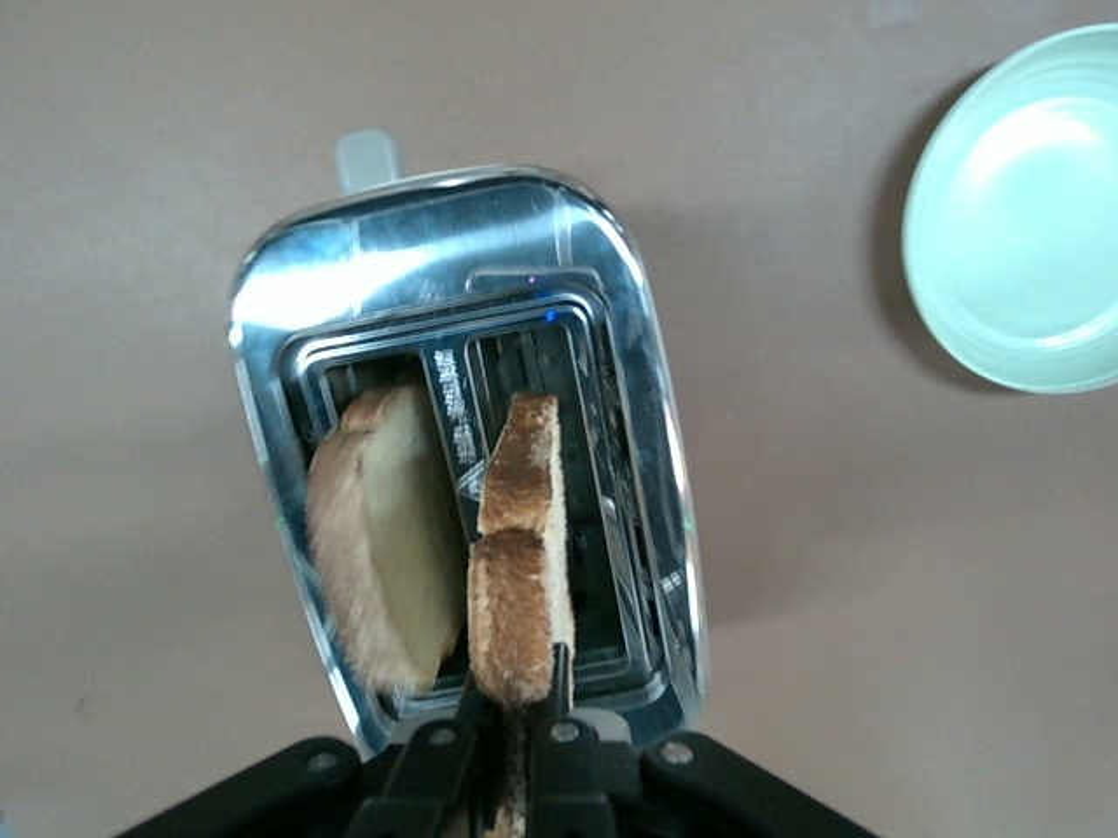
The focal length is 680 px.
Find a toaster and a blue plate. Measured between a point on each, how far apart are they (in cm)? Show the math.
Toaster: at (491, 283), depth ≈ 22.6 cm
Blue plate: at (1010, 213), depth ≈ 39.5 cm
Difference in the image plane ≈ 29.8 cm
Depth difference = 39.5 − 22.6 = 16.9 cm
Straight-line distance = √(difference in the image plane² + depth difference²) = √(29.8² + 16.9²) = 34.3 cm
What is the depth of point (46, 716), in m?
0.475
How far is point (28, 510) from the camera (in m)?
0.437
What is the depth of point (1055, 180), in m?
0.391
